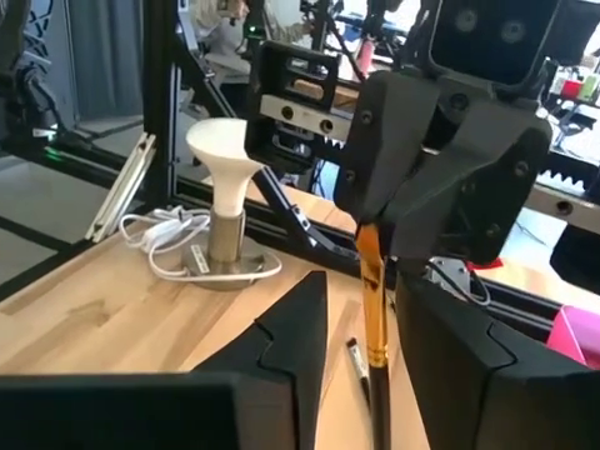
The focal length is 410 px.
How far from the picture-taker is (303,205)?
66.1 centimetres

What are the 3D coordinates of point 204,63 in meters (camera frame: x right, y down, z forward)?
(-0.114, -0.195, 0.497)

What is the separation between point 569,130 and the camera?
10.733ft

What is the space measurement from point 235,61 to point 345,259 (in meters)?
1.471

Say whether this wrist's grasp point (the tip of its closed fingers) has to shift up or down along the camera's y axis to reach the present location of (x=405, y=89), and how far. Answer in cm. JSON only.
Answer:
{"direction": "up", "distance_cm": 6.6}

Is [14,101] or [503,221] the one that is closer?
[503,221]

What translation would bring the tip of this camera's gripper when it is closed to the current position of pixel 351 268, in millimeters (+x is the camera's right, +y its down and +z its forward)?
(49, 38, 418)

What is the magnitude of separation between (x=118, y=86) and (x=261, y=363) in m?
3.477

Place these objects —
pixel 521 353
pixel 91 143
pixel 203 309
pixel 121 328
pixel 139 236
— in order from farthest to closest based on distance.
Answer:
pixel 91 143
pixel 139 236
pixel 203 309
pixel 121 328
pixel 521 353

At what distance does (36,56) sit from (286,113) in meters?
0.580

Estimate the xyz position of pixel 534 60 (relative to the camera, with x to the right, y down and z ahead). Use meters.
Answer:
(0.091, -0.064, 0.149)

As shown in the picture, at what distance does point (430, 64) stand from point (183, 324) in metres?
0.348

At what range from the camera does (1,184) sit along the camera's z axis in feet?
7.285

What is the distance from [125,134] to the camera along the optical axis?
3.035 meters

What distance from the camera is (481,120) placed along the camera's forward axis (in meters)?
0.133

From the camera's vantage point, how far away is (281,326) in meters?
0.074

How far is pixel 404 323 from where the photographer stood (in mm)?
95

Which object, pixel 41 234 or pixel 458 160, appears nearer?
pixel 458 160

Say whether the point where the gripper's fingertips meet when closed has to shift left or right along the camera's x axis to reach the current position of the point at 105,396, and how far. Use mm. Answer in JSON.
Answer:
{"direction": "left", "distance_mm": 36}

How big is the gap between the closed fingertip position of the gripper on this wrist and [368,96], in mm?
78

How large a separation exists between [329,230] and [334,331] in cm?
17.9

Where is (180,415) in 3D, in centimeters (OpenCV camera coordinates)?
(-1.0, 1.7, 3.6)

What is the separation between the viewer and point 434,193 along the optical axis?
112mm

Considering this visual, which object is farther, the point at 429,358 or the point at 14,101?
the point at 14,101

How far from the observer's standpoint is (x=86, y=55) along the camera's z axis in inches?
110.70

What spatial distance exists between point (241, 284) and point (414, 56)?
361mm

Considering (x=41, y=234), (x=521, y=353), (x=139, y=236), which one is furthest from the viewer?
(x=41, y=234)
